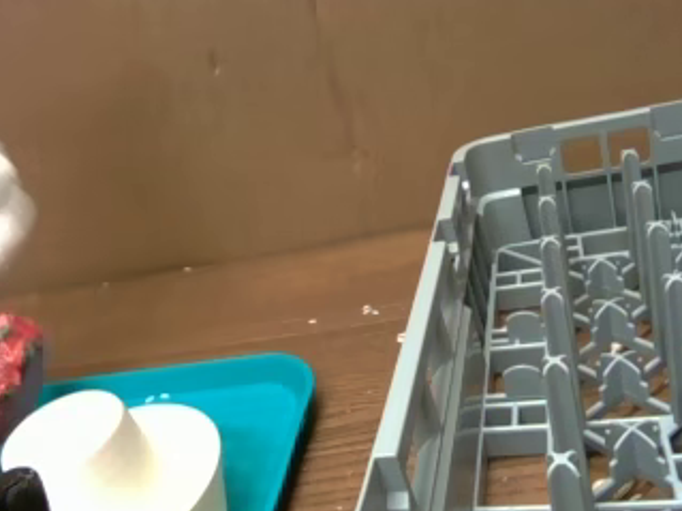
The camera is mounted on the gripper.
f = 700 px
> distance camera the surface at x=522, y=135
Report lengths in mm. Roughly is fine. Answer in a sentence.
The depth is 489 mm.
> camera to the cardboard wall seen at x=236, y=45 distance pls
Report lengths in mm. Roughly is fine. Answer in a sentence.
The camera is 605 mm from the cardboard wall seen at x=236, y=45.
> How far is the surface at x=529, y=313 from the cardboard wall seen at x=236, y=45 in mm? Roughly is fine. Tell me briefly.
Around 350 mm, point to point.
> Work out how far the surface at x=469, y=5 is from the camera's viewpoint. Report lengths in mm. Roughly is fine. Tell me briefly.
Somewhere near 547 mm.
